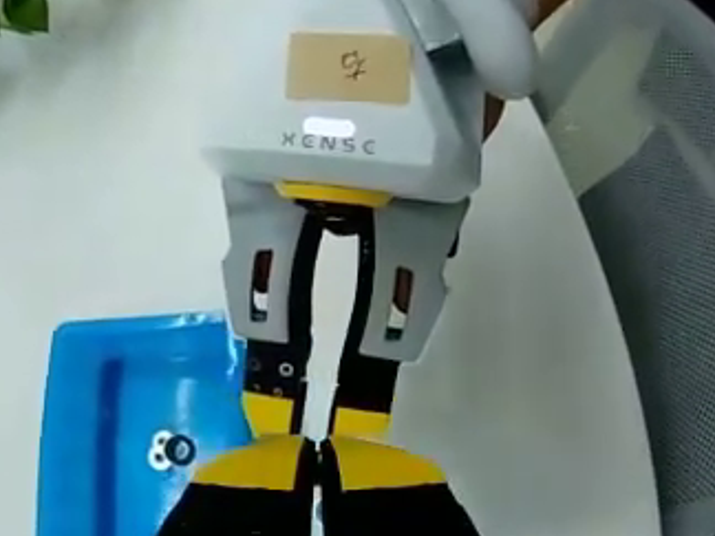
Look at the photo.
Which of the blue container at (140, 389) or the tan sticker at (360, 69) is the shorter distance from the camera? tan sticker
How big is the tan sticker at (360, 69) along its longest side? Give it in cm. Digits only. 2.5
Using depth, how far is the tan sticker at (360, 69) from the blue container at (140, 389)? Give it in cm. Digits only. 26.1
